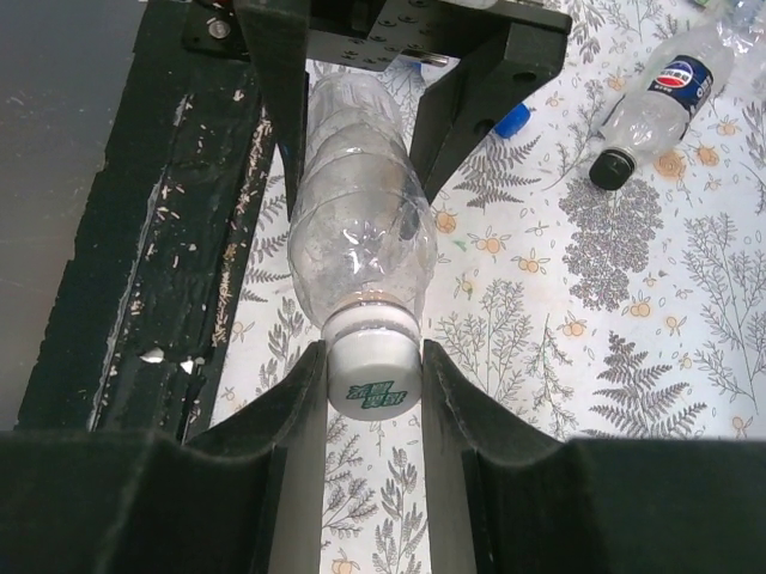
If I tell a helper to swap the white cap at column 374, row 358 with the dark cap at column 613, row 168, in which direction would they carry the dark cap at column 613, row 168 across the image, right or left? left
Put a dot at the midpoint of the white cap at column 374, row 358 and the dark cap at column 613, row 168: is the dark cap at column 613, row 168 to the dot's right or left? right
